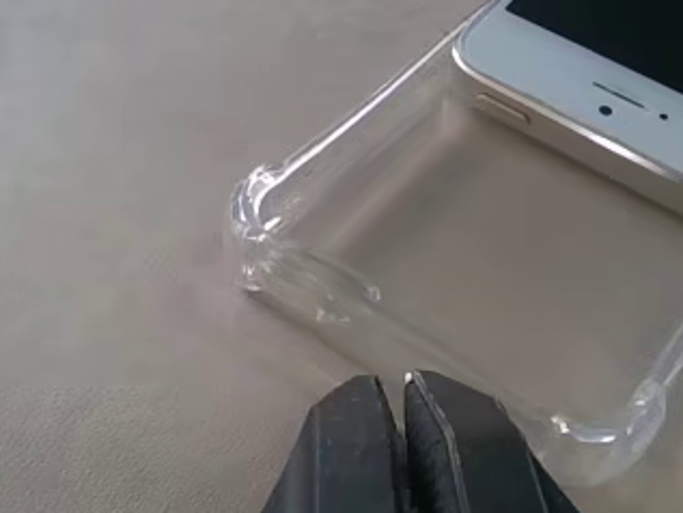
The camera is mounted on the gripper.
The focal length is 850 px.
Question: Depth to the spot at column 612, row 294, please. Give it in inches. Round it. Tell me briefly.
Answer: From the viewpoint of this photo, the spot at column 612, row 294 is 5 in away.

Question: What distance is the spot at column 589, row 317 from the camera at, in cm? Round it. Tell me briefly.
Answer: The range from the camera to the spot at column 589, row 317 is 12 cm.

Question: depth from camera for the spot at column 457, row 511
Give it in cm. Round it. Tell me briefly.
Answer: From the lens, the spot at column 457, row 511 is about 7 cm away.

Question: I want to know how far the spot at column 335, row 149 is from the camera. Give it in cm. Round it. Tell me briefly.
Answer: The camera is separated from the spot at column 335, row 149 by 13 cm.

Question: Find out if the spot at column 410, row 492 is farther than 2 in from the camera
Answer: yes

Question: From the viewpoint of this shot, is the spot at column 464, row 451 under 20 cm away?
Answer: yes

